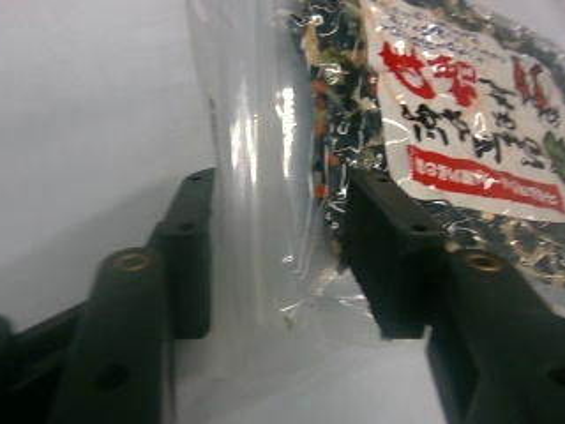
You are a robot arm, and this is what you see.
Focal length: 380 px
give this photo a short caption gripper closing in on a clear packet
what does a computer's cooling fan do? it moves air through the computer to carry heat away from the parts inside.
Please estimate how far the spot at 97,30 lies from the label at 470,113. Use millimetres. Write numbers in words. one hundred thirty-eight millimetres
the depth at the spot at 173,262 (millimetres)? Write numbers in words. seventy-three millimetres
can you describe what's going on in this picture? two dark gripper fingers are reaching in from the bottom, on either side of the clear edge of a plastic packet. the packet holds dark, flaky bits with some orange and pale pieces, and it's lying on a plain whitish surface.
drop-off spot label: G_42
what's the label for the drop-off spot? G_42
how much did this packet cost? can't tell from the photo
